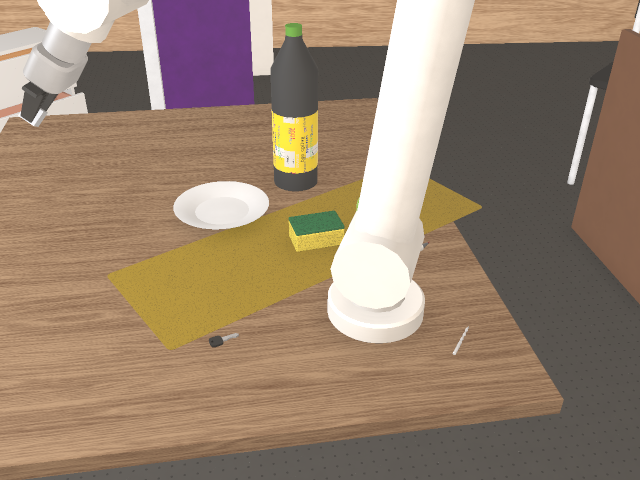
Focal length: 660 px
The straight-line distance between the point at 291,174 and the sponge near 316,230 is twenty-one centimetres.
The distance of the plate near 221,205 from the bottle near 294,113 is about twenty-two centimetres.
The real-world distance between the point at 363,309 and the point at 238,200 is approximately forty-two centimetres.
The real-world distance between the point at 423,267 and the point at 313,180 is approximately thirty-three centimetres.
